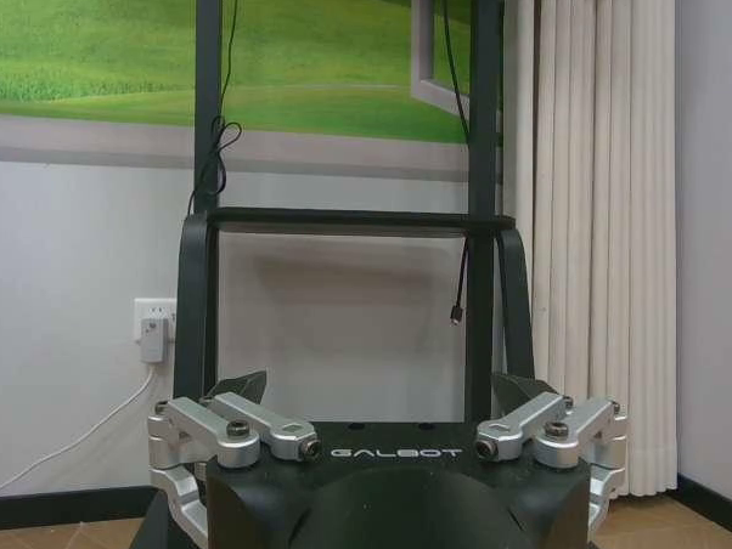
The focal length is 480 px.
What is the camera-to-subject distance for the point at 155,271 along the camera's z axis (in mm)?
926

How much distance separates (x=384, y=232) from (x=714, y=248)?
0.686 metres

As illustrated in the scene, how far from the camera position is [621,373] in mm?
991

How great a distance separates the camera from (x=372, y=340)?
1.031m

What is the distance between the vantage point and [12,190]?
2.835ft

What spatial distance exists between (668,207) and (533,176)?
1.018 feet

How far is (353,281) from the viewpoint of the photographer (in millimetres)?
1016

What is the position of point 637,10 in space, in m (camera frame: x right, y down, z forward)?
(0.561, -0.547, 0.983)

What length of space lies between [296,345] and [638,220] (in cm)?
76.0

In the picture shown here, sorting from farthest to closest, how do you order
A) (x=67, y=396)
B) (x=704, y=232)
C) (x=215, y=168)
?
(x=704, y=232) > (x=67, y=396) > (x=215, y=168)

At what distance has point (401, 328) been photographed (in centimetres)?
104.5

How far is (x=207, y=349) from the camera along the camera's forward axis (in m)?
0.828

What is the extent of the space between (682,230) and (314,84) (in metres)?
0.848

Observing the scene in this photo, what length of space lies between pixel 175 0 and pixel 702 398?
1340 mm

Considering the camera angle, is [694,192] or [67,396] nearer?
[67,396]

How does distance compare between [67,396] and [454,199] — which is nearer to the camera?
[67,396]

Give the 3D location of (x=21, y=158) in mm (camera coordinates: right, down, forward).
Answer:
(-641, -216, 865)

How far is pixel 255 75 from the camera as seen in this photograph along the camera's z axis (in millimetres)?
955

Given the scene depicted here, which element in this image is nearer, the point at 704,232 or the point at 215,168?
the point at 215,168

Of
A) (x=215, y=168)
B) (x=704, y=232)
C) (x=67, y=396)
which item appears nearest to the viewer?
(x=215, y=168)

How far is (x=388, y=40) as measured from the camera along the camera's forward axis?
1.014 m

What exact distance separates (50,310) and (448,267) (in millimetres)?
805

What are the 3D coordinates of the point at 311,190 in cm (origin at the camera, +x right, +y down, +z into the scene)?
(-11.2, -17.6, 98.9)
